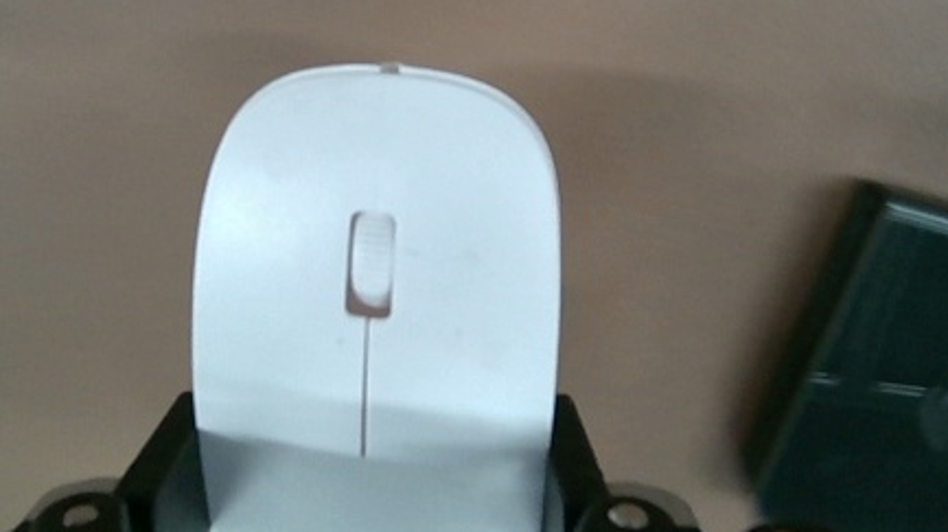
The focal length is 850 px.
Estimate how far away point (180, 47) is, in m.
0.197
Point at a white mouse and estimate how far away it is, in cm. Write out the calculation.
Position in the image: (379, 292)
Endpoints: (193, 346), (555, 367)
Apparent size = sqrt((555 - 193)**2 + (367 - 346)**2) = 363 px
Physical size ~ 5.4 cm
Depth = focal length * physical size / apparent size = 850 * 5.4 / 363 = 12.6 cm
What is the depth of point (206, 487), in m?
0.134
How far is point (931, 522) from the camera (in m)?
0.188
